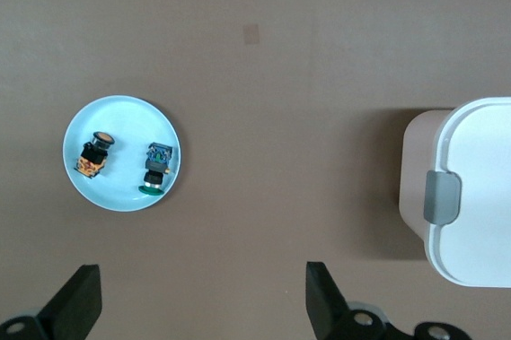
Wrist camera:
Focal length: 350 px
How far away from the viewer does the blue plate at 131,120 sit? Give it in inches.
21.8

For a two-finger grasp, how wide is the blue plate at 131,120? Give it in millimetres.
183

